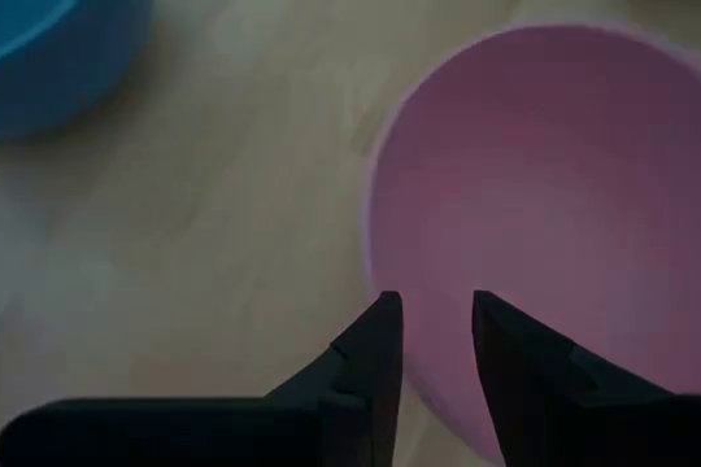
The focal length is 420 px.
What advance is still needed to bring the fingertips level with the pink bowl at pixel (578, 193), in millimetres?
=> Looks like 92 millimetres.
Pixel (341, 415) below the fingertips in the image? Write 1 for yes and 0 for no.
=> 1.
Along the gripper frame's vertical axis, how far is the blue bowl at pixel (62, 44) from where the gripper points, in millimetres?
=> The gripper's vertical error to the blue bowl at pixel (62, 44), expressed in its own frame, is 68 millimetres up.
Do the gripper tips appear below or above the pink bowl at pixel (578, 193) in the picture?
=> The gripper tips appear below the pink bowl at pixel (578, 193) in the picture.
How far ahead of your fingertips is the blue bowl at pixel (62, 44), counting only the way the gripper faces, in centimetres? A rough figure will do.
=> The blue bowl at pixel (62, 44) is 4 centimetres ahead.
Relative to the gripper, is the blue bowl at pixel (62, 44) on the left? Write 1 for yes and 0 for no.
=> 1
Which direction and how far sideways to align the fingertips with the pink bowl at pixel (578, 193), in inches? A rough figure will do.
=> 3 inches right, approximately.
